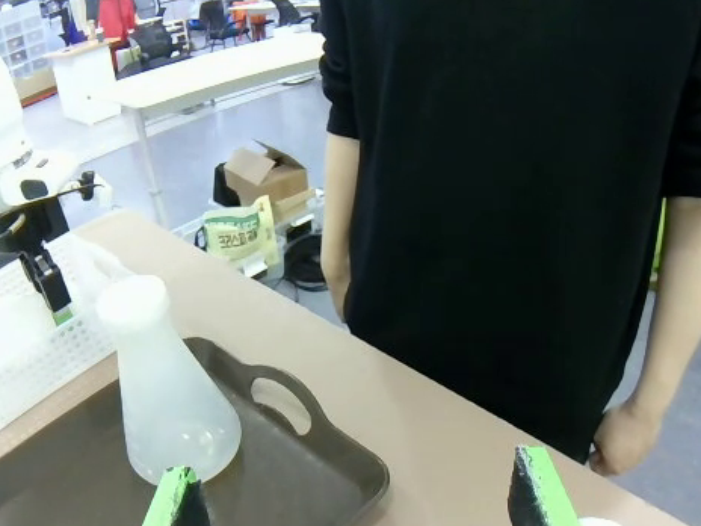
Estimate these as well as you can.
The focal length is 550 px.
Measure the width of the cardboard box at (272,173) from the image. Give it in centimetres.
32.5cm
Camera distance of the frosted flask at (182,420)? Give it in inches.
16.3in
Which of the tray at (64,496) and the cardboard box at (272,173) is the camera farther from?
the cardboard box
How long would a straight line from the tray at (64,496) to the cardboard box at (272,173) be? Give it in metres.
1.997m
